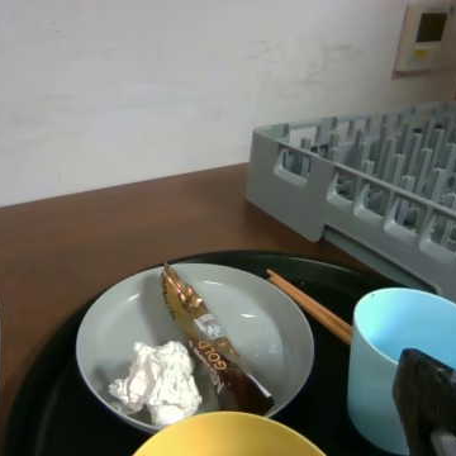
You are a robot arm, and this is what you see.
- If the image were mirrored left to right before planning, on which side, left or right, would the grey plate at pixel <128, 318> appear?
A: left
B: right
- B
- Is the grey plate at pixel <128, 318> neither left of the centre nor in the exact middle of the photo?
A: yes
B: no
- B
